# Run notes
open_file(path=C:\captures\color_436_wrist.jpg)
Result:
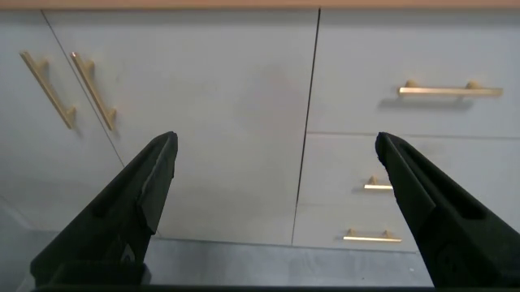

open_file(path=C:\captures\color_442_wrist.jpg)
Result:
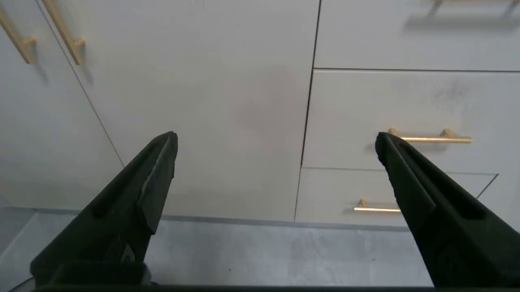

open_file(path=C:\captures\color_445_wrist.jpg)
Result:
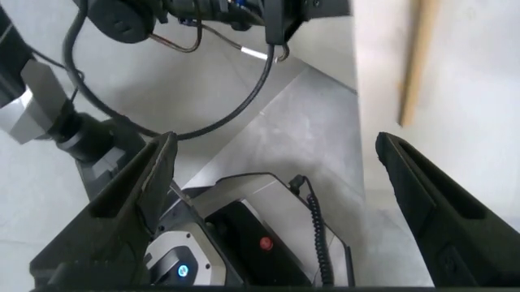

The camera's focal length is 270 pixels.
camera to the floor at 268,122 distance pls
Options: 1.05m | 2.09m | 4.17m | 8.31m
1.05m
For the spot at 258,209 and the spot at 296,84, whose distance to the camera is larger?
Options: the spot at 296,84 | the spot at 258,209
the spot at 296,84
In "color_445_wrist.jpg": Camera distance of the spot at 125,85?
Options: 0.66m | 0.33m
0.66m
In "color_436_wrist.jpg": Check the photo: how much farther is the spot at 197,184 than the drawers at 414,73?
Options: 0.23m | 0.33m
0.23m
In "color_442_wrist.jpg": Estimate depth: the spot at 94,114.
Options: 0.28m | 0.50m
0.50m
